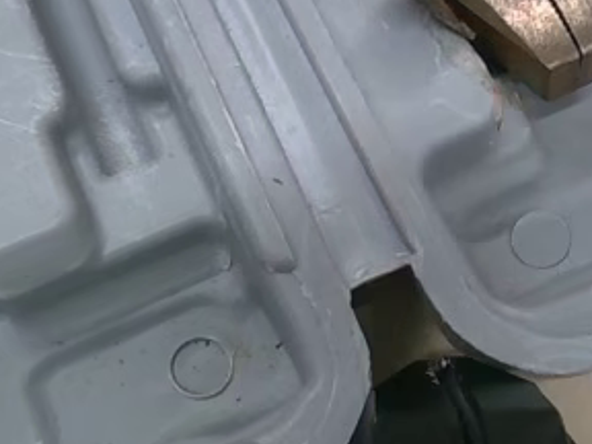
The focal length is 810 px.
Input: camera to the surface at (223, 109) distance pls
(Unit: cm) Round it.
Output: It's 10 cm away.
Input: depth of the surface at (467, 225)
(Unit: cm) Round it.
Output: The depth is 10 cm.
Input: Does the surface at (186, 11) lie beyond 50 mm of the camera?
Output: yes
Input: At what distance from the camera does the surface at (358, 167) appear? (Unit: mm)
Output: Estimated at 94 mm.
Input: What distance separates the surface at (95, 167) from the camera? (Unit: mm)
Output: Around 107 mm.
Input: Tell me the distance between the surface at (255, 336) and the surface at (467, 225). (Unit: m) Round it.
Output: roughly 0.03 m
